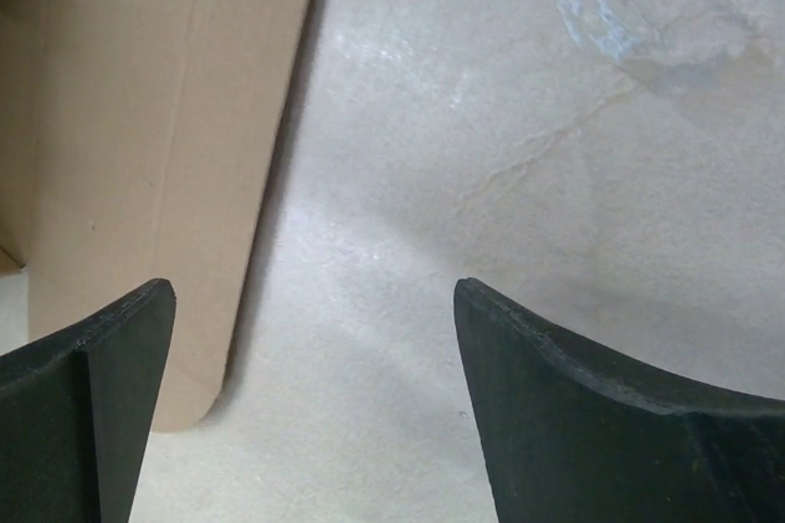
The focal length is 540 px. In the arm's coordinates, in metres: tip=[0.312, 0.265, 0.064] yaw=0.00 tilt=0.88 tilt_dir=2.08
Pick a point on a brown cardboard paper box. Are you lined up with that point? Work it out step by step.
Brown cardboard paper box: pixel (46, 140)
Going straight down, the gripper lands at: (387, 255)
Error right in the image ≈ -0.186 m
Error up in the image ≈ 0.041 m
Image right, in the arm's axes = (cos(yaw), sin(yaw)) = (cos(0.00), sin(0.00)) = (1.000, 0.000)
Image up, in the arm's axes = (-sin(yaw), cos(yaw)) = (0.000, 1.000)
Move = error right * image right + error up * image up = -0.186 * (1.000, 0.000) + 0.041 * (0.000, 1.000) = (-0.186, 0.041) m
New position = tip + move = (0.312, 0.265) + (-0.186, 0.041) = (0.126, 0.306) m
Length of the move = sqrt((-0.186)^2 + 0.041^2) = 0.190 m
Lined up (within 0.02 m)? 0.190 >= 0.02, so no
